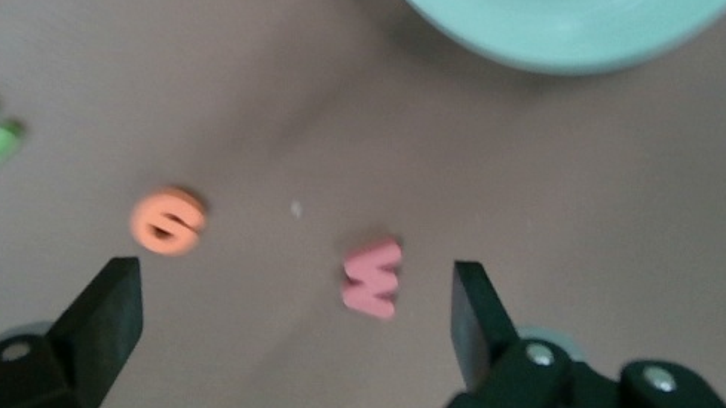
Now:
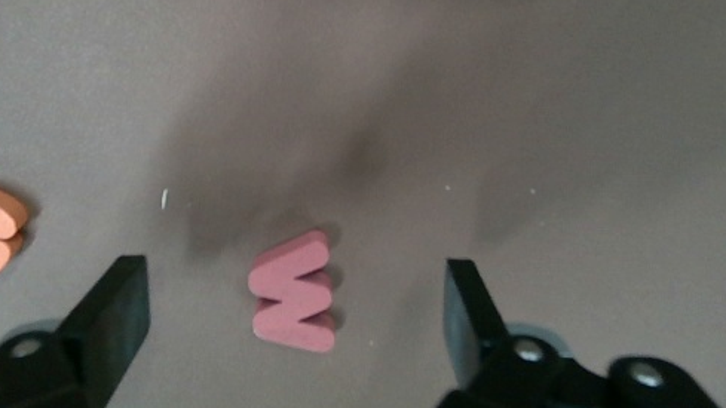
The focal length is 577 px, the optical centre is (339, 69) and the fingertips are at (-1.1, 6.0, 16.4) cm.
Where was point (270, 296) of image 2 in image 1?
[358, 278]
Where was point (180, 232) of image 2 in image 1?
[305, 232]
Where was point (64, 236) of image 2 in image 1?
[227, 230]
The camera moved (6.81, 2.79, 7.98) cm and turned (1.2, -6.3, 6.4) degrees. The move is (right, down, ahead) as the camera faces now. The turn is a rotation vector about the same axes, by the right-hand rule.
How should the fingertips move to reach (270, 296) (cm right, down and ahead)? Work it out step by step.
Same point in image 1: (358, 278)
Lens distortion: small
Corrected for the turn = (358, 278) rotated by (-1.2, 6.3, -6.4) degrees = (447, 287)
Disparity in x = 447 - 270 = 177 px
Pixels from centre = 447 - 339 = 108 px
Depth = (focal length × move right - pixels from centre × move ahead) / disparity = (577 × 6.81 - 108 × 7.98) / 177 = (3929.37 - 861.84) / 177 = 3067.53 / 177 = 17.3 cm
Right of the camera = (x - centre x) × depth / focal length = (270 - 339) × 17.3 / 577 = -2.1 cm
Down from the camera = (y - centre y) × depth / focal length = (296 - 69) × 17.3 / 577 = 6.8 cm
From the fingertips = (right, down, depth) - fingertips = (-2.1, 6.8, 17.3) - (-1.1, 6.0, 16.4) = (-1.0, 0.8, 0.9) cm
Would the fingertips close on that exact spot? maybe
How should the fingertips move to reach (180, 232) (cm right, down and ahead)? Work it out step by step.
Same point in image 1: (305, 232)
Lens distortion: small
Corrected for the turn = (305, 232) rotated by (-1.2, 6.3, -6.4) degrees = (388, 245)
Disparity in x = 388 - 180 = 208 px
Pixels from centre = 388 - 339 = 49 px
Depth = (focal length × move right - pixels from centre × move ahead) / disparity = (577 × 6.81 - 49 × 7.98) / 208 = (3929.37 - 391.02) / 208 = 3538.35 / 208 = 17.0 cm
Right of the camera = (x - centre x) × depth / focal length = (180 - 339) × 17.0 / 577 = -4.7 cm
Down from the camera = (y - centre y) × depth / focal length = (232 - 69) × 17.0 / 577 = 4.8 cm
From the fingertips = (right, down, depth) - fingertips = (-4.7, 4.8, 17.0) - (-1.1, 6.0, 16.4) = (-3.6, -1.2, 0.6) cm
Would the fingertips close on that exact spot? maybe
